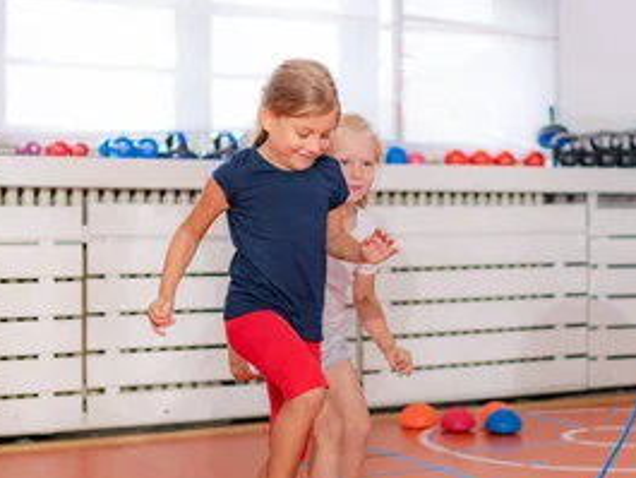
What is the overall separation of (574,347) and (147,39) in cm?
220

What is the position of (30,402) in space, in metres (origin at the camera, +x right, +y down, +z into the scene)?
(-0.99, 0.57, 4.68)

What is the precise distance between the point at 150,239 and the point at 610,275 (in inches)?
80.5

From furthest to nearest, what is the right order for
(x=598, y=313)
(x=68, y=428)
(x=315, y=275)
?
(x=598, y=313)
(x=68, y=428)
(x=315, y=275)

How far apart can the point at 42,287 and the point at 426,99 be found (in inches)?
81.1

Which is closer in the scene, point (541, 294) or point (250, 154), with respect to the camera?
point (250, 154)

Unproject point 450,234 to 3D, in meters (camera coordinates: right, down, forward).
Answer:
(0.54, -0.02, 5.31)

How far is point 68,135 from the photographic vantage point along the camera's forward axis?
5.27 metres

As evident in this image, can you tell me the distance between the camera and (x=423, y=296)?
5251mm

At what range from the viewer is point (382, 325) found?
3.03m

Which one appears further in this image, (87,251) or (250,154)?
(87,251)

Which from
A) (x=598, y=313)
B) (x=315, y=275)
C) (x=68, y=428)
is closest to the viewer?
(x=315, y=275)

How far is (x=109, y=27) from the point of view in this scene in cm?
537

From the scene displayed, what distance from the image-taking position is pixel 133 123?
5393 millimetres

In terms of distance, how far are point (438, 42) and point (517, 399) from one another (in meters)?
1.67

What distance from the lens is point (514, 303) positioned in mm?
5451

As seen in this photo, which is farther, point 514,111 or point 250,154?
point 514,111

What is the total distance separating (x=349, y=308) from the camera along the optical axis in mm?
3196

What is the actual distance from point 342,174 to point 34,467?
1.98m

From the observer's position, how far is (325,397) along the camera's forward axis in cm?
262

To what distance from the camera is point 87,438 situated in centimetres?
476

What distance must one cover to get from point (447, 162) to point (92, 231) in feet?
4.96

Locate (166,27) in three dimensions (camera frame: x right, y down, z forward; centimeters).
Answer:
(-61, -86, 546)
